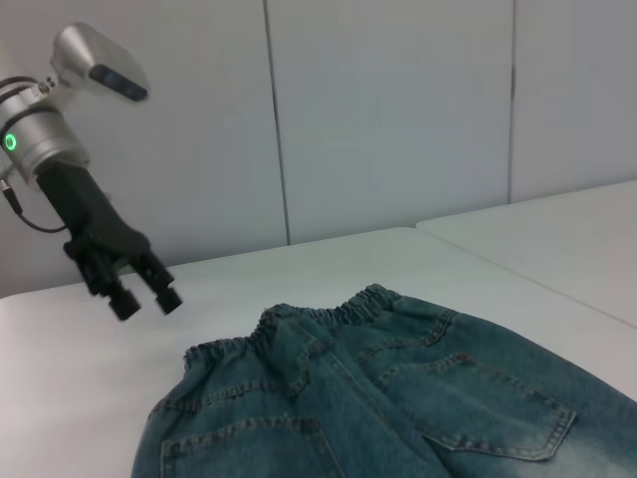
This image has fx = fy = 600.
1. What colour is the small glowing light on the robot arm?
The small glowing light is green.
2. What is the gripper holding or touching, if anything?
Nothing
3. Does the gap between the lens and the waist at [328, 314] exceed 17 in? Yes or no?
Yes
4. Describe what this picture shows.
A pair of blue jeans with an elastic waistband lies on a white table, with a robot arm and its black gripper in the air at the left and pale panels behind.
